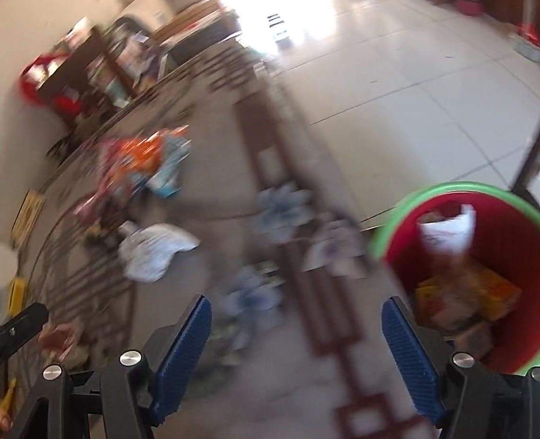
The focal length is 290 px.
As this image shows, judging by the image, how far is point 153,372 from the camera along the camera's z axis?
0.236ft

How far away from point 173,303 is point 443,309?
332mm

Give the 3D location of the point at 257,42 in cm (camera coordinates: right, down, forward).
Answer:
(-13.5, -148.9, 214.5)

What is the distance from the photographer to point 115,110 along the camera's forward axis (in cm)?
81.9

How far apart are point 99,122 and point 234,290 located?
0.793m

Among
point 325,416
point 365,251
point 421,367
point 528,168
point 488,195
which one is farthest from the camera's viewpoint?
point 528,168

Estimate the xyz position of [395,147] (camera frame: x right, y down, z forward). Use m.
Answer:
(0.531, -0.312, 1.138)

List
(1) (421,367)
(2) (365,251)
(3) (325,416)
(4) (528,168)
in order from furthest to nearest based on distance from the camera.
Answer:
1. (4) (528,168)
2. (2) (365,251)
3. (3) (325,416)
4. (1) (421,367)

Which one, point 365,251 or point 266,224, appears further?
point 266,224

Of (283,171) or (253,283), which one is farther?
(283,171)

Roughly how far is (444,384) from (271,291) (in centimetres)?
19.8

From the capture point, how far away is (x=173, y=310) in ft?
0.942

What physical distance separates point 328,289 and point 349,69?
1640 mm

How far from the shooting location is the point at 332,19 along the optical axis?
1914mm

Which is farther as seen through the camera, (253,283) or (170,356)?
(253,283)

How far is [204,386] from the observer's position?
0.769 feet

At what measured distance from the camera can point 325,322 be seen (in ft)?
0.721

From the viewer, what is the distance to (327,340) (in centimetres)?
21.2

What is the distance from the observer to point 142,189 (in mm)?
388

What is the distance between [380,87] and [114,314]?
4.965ft

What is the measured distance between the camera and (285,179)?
30.4 centimetres

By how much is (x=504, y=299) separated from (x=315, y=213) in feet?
0.993

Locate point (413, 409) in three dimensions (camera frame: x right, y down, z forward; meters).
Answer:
(0.101, 0.139, 0.161)
